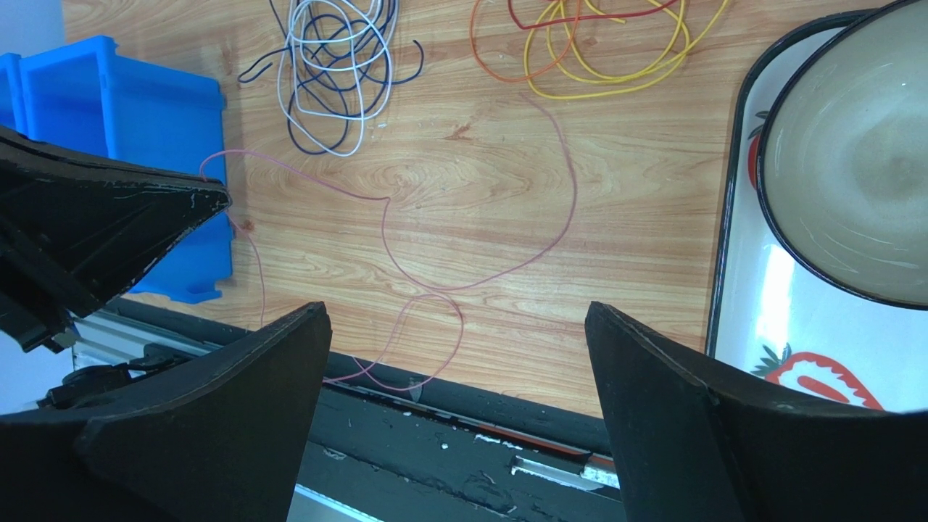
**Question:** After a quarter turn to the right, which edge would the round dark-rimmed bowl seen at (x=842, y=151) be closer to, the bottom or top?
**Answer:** Bottom

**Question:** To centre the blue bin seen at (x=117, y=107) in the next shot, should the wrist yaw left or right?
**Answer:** Left

